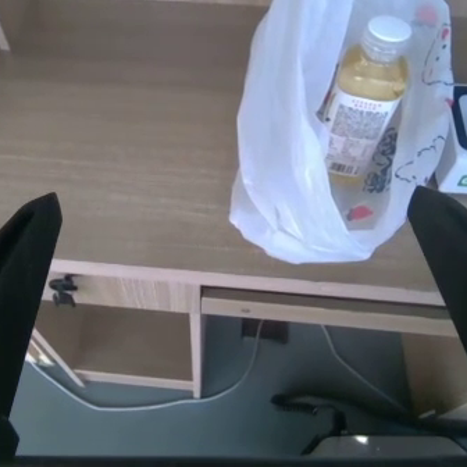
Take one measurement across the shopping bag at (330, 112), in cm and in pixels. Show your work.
Physical size ≈ 19.6 cm
Edges: (241, 105), (450, 123)
Apparent size = √((450 - 241)² + (123 - 105)²) = 210 px
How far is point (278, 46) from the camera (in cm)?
40.6
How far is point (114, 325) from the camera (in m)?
1.008
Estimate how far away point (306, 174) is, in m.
0.345
